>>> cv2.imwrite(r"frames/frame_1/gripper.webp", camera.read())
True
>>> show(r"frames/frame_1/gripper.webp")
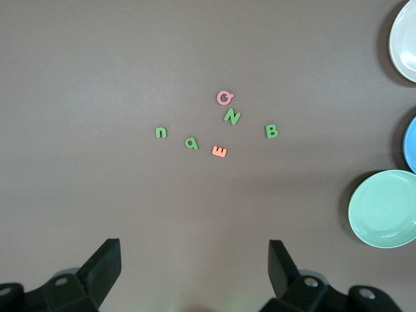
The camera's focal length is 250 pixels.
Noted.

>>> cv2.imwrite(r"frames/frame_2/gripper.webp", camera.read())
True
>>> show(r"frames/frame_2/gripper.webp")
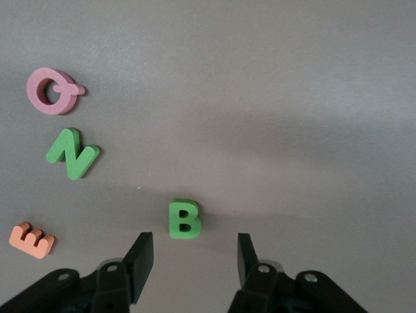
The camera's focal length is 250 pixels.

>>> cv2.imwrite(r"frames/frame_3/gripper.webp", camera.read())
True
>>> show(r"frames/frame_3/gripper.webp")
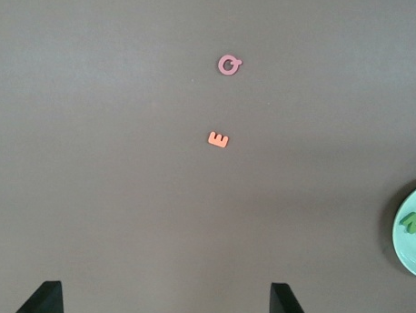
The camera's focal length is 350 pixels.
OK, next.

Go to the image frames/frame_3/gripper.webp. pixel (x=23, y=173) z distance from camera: 0.64 m.
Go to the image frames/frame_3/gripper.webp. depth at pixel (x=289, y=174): 0.64 m.
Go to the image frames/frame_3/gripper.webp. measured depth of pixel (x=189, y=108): 0.62 m.
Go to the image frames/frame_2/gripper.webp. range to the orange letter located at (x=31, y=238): 0.21 m.
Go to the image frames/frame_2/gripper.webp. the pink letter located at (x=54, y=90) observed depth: 0.18 m.
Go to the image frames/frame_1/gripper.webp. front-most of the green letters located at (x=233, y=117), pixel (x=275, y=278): Pixel (x=275, y=278).
